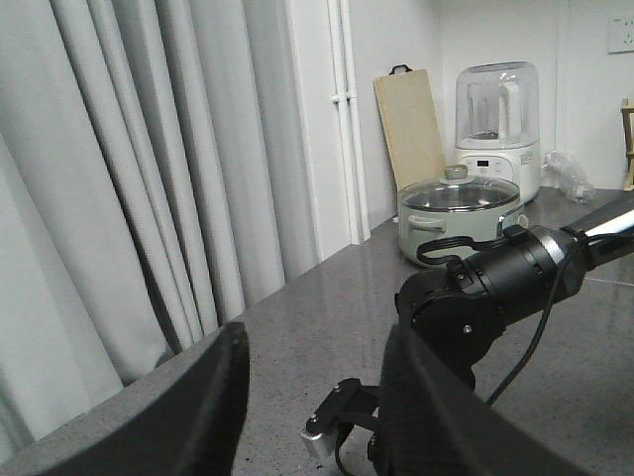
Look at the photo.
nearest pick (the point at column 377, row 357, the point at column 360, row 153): point at column 377, row 357
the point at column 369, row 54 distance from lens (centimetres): 115.9
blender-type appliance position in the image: column 496, row 125
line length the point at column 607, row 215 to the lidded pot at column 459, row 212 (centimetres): 54.5
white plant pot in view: N
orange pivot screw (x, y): not found
